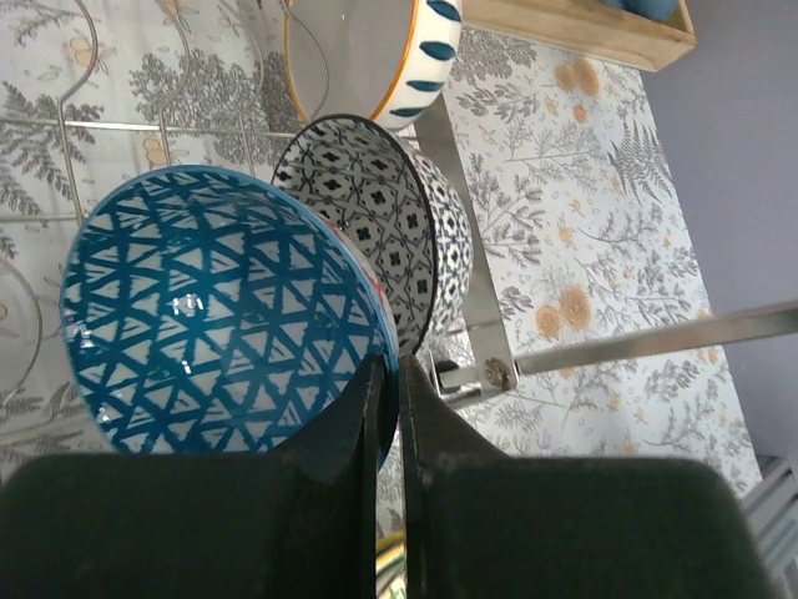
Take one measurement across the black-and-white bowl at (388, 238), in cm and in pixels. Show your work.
Physical size: about 9.7 cm
Opposite edges: (315, 121), (457, 312)
Size in the image = sqrt((457 - 315)^2 + (312 - 121)^2) = 238 px
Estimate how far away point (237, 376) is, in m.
0.178
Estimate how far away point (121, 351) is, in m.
0.166
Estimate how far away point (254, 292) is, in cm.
17.4
